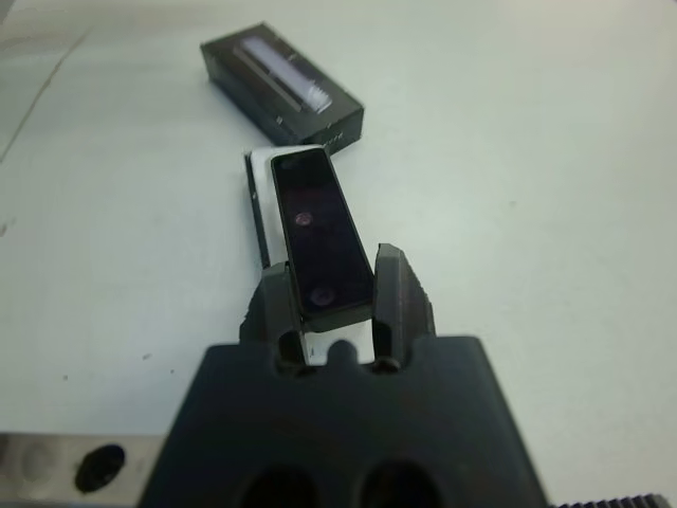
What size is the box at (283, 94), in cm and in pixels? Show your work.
Real size ≈ 11.3 cm
Endpoints: (219, 39), (344, 147)
Size in pixels = √((344 − 219)² + (147 − 39)²) = 165 px
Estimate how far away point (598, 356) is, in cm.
16.9
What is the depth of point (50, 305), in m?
0.148
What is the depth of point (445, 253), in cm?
18.6
